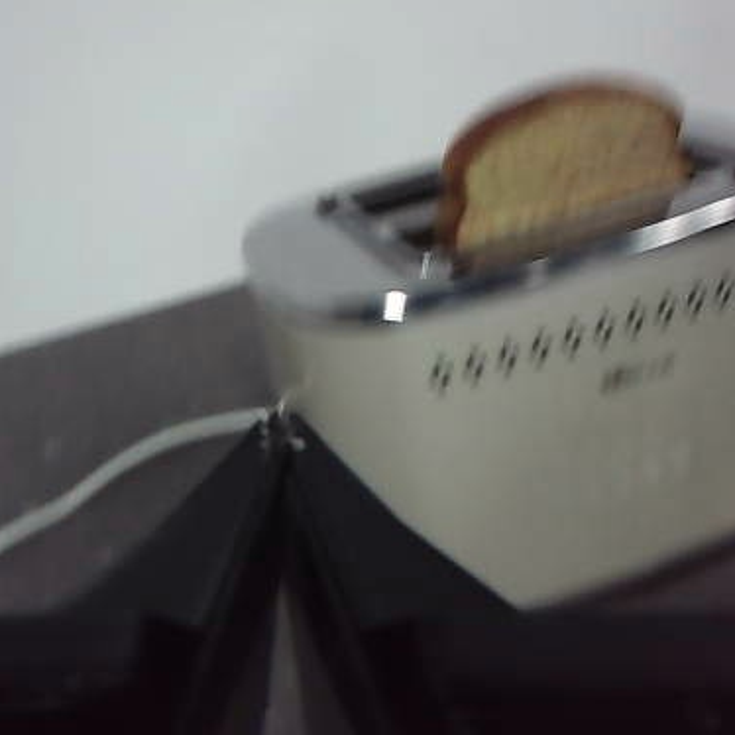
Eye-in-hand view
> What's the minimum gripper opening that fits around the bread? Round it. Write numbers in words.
six centimetres
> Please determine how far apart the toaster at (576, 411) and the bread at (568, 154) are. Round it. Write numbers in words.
ten centimetres
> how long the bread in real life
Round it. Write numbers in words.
nine centimetres
